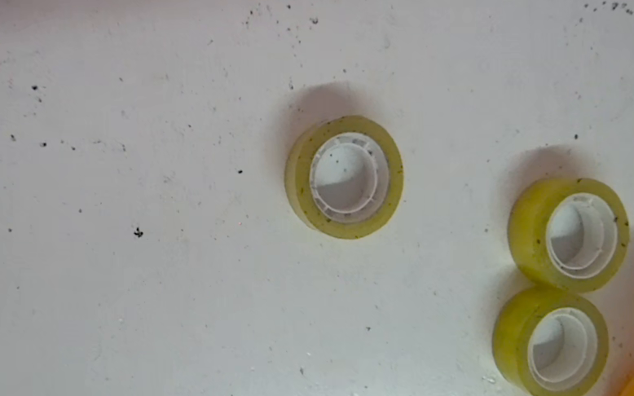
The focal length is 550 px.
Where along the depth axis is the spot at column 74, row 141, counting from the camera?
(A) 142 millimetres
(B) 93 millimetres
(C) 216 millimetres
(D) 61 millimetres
C
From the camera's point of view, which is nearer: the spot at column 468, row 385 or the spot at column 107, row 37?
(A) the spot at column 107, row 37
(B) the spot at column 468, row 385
A
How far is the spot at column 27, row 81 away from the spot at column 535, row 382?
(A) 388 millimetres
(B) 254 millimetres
B
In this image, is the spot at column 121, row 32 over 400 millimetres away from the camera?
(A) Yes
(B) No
B
